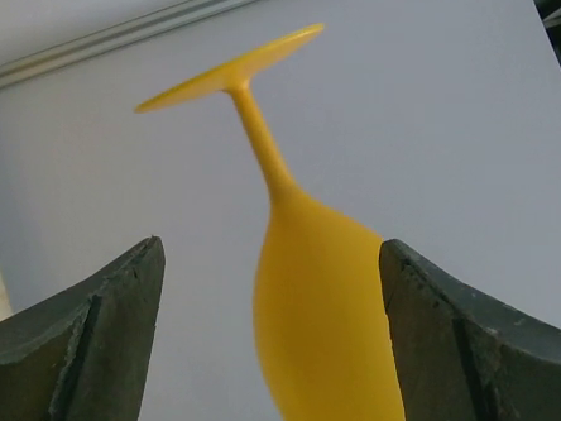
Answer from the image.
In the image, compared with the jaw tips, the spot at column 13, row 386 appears lower.
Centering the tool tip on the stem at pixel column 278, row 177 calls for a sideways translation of 0.2 centimeters to the right.
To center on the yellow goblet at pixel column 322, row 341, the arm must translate right.
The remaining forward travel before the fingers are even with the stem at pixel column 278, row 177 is 3.9 centimeters.
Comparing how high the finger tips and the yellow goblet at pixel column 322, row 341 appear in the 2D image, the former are higher.
